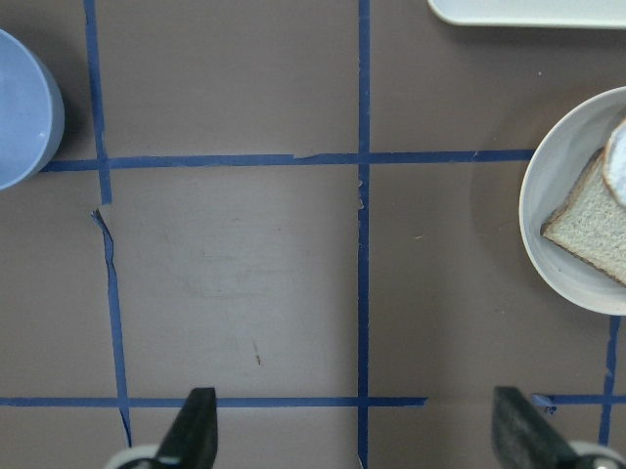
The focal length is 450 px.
The scene depth at the point at (173,112) is 41.1 centimeters.
The plate near (548,194) sits 41.0 centimeters from the camera.
From the plate near (548,194) to the point at (173,112) it is 34.7 centimeters.
